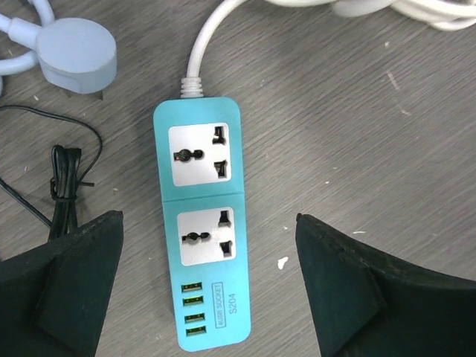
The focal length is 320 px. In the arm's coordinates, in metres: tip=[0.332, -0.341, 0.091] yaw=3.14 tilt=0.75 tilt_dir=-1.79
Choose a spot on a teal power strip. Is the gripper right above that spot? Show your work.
Teal power strip: at (195, 123)
Spot straight below the gripper: (196, 202)
Offset right in the image ~ -0.001 m
Offset up in the image ~ 0.044 m
Image right, in the arm's axes = (cos(yaw), sin(yaw)) = (cos(3.14), sin(3.14)) = (-1.000, 0.002)
Image up, in the arm's axes = (-sin(yaw), cos(yaw)) = (-0.002, -1.000)
Move = offset right * image right + offset up * image up = -0.001 * (-1.000, 0.002) + 0.044 * (-0.002, -1.000) = (0.001, -0.044) m
Target = tip + move = (0.332, -0.341) + (0.001, -0.044) = (0.333, -0.385) m
Length of the move = sqrt(0.001**2 + (-0.044)**2) = 0.044 m
Lined up (within 0.02 m)? 0.044 >= 0.02, so no
